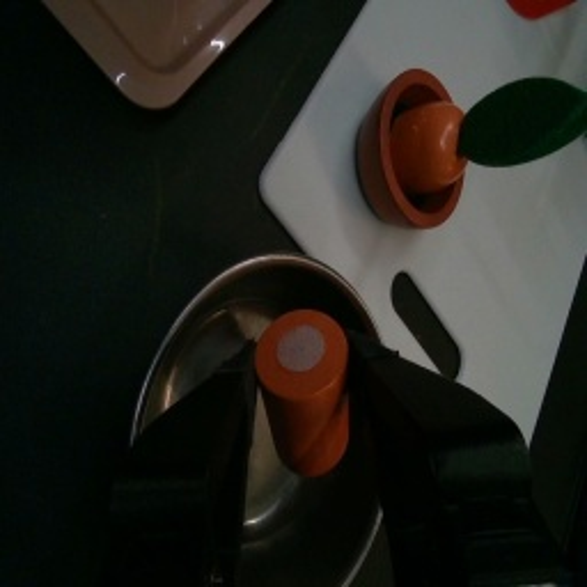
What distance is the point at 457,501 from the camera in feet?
0.233

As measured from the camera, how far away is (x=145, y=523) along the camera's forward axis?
0.069 metres

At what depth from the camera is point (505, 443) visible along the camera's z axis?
0.073m

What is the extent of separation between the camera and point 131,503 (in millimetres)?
69

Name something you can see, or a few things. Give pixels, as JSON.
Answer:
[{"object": "metal bowl", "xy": [205, 351]}, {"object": "green leaf", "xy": [526, 122]}]

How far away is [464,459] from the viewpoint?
0.072m
